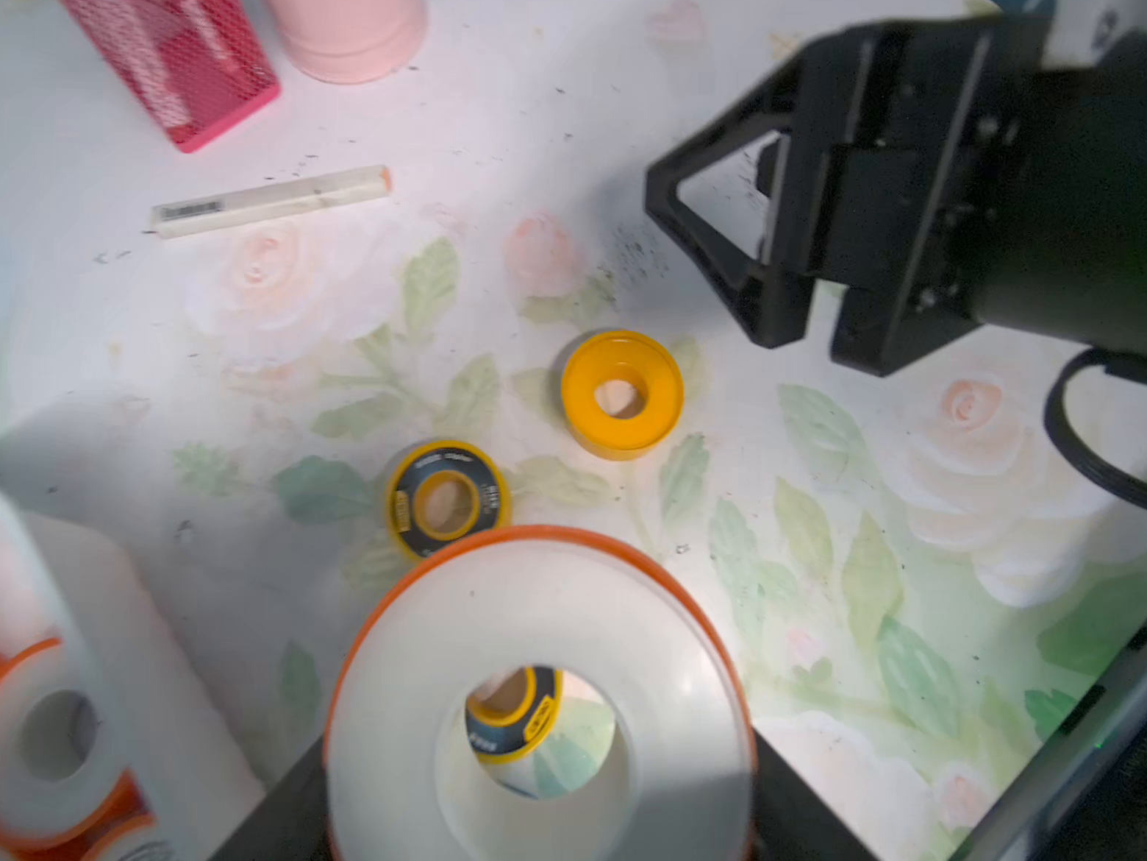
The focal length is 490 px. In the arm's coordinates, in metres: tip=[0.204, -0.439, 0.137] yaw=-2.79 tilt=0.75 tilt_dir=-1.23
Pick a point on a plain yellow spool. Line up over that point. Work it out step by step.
Plain yellow spool: pixel (654, 428)
Spot straight below the gripper: (532, 662)
Offset right in the picture ≈ 0.056 m
Offset up in the picture ≈ 0.091 m
Picture right, in the arm's axes = (cos(yaw), sin(yaw)) = (cos(-2.79), sin(-2.79)) = (-0.939, -0.344)
Picture up, in the arm's axes = (-sin(yaw), cos(yaw)) = (0.344, -0.939)
Move = offset right × picture right + offset up × picture up = 0.056 × (-0.939, -0.344) + 0.091 × (0.344, -0.939) = (-0.021, -0.105) m
Goal = tip + move = (0.204, -0.439) + (-0.021, -0.105) = (0.183, -0.544) m
Distance to move = √((-0.021)² + (-0.105)²) = 0.107 m
Already lined up (within 0.02 m)? 0.107 ≥ 0.02, so no
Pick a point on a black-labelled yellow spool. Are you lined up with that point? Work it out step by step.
Black-labelled yellow spool: pixel (409, 505)
Spot straight below the gripper: (532, 662)
Offset right in the picture ≈ -0.054 m
Offset up in the picture ≈ 0.060 m
Picture right, in the arm's axes = (cos(yaw), sin(yaw)) = (cos(-2.79), sin(-2.79)) = (-0.939, -0.344)
Picture up, in the arm's axes = (-sin(yaw), cos(yaw)) = (0.344, -0.939)
Move = offset right × picture right + offset up × picture up = -0.054 × (-0.939, -0.344) + 0.060 × (0.344, -0.939) = (0.071, -0.038) m
Goal = tip + move = (0.204, -0.439) + (0.071, -0.038) = (0.275, -0.477) m
Distance to move = √(0.071² + (-0.038)²) = 0.081 m
Lined up (within 0.02 m)? 0.081 ≥ 0.02, so no
